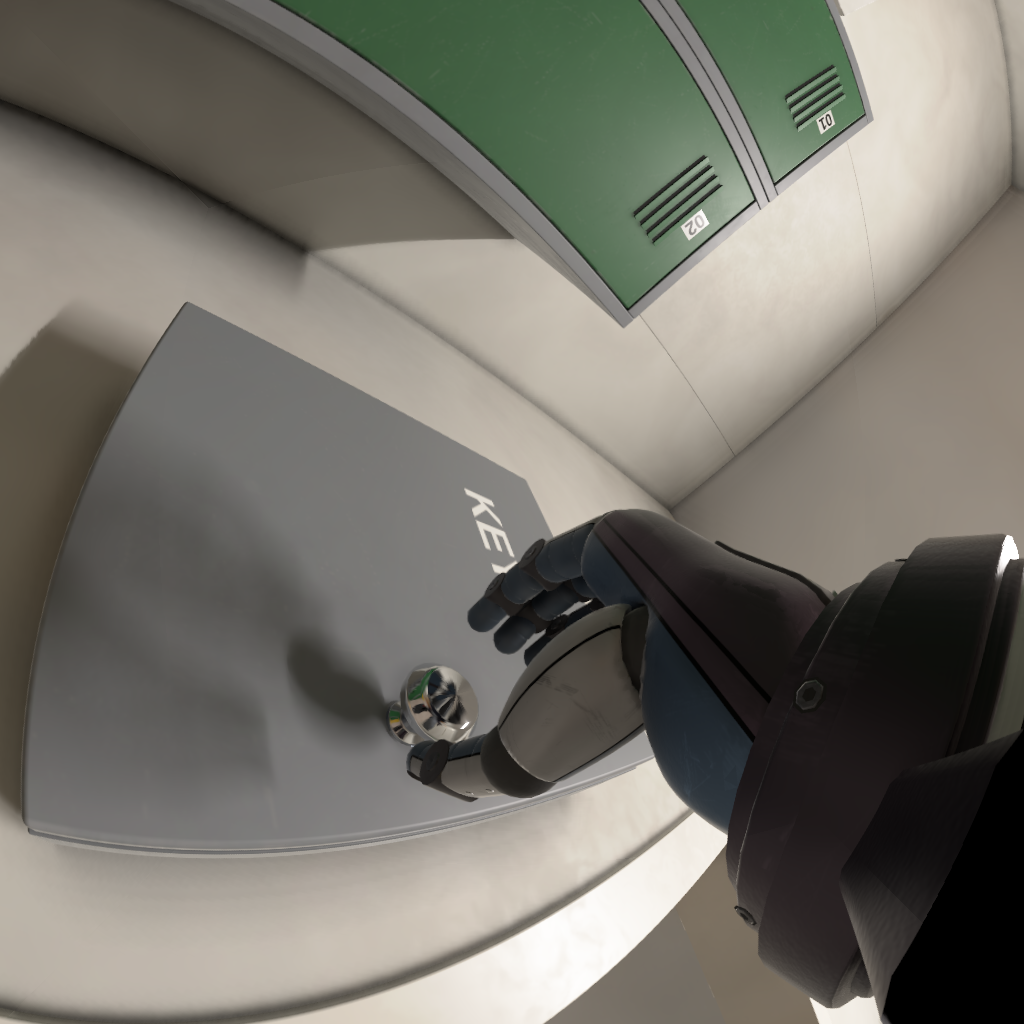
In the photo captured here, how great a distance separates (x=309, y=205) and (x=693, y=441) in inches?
56.65

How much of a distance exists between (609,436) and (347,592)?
4.277 ft

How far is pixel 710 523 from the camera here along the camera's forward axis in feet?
5.720

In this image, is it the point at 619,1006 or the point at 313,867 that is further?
the point at 619,1006

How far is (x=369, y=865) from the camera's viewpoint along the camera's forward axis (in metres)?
0.180

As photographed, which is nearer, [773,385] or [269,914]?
[269,914]

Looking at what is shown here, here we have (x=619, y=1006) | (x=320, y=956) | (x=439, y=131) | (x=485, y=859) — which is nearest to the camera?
(x=320, y=956)

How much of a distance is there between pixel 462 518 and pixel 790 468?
5.615ft

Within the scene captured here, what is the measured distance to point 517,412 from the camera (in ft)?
3.331

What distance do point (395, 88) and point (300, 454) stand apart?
0.353 meters

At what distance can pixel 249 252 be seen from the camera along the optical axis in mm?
527

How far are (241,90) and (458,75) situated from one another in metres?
0.539

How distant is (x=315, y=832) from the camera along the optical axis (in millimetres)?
108

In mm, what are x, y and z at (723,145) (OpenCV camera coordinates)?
(259, -449, 377)

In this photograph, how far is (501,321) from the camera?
98.3 centimetres

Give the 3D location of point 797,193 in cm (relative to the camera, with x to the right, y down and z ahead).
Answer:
(80.7, -90.1, 86.2)

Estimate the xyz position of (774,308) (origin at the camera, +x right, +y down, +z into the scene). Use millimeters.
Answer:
(849, -658, 1180)

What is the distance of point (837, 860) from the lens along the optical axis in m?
0.022

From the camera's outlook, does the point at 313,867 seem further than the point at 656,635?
Yes

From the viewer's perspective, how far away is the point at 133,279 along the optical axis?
0.980 feet

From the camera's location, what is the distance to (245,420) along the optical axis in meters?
0.207

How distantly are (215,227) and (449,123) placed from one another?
446 millimetres

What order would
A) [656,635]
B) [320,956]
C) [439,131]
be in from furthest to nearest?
[439,131]
[320,956]
[656,635]
